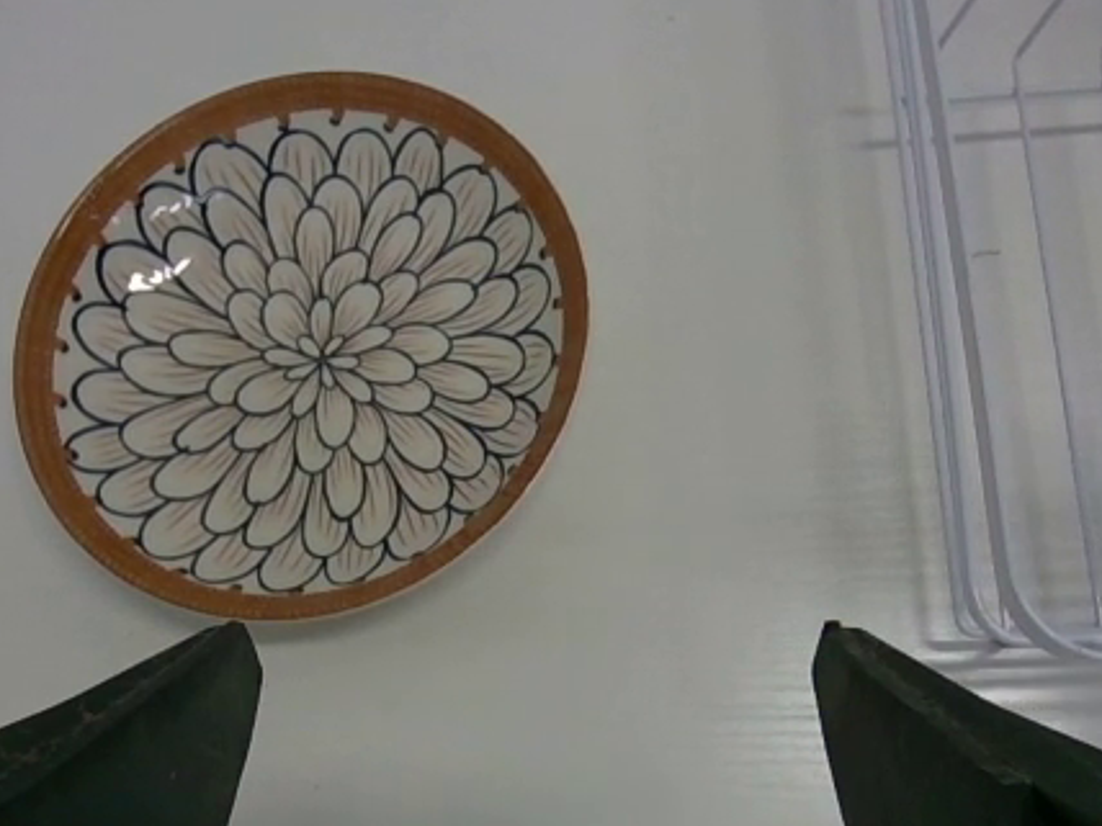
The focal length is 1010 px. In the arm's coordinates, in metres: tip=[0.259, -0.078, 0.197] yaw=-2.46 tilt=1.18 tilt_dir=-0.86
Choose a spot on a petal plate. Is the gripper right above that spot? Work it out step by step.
Petal plate: at (302, 343)
Where the gripper would land: (590, 757)
Offset right in the image ~ -0.104 m
Offset up in the image ~ 0.150 m
Image right, in the arm's axes = (cos(yaw), sin(yaw)) = (cos(-2.46), sin(-2.46)) = (-0.777, -0.630)
Image up, in the arm's axes = (-sin(yaw), cos(yaw)) = (0.630, -0.777)
Move = offset right * image right + offset up * image up = -0.104 * (-0.777, -0.630) + 0.150 * (0.630, -0.777) = (0.175, -0.051) m
New position = tip + move = (0.259, -0.078) + (0.175, -0.051) = (0.434, -0.129) m
Distance to move = sqrt(0.175**2 + (-0.051)**2) = 0.182 m
Lined up (within 0.02 m)? 0.182 >= 0.02, so no
